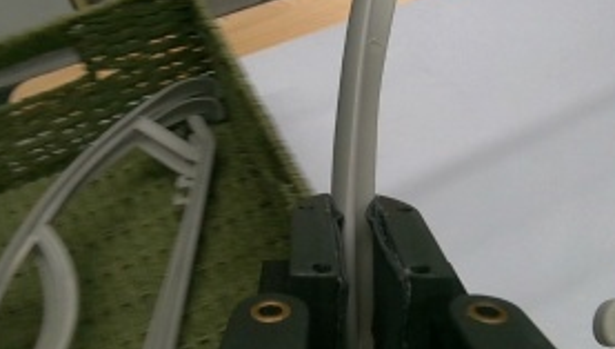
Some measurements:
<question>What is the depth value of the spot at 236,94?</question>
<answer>around 286mm</answer>
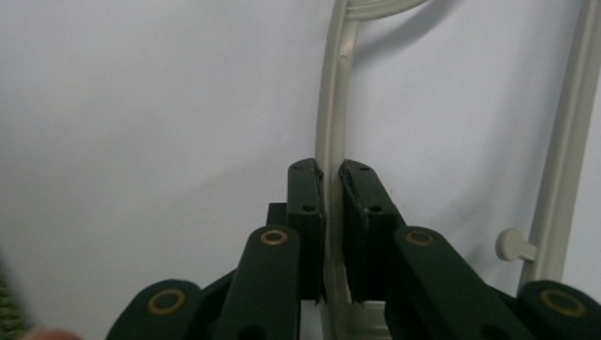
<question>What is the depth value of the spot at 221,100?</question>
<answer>around 125mm</answer>
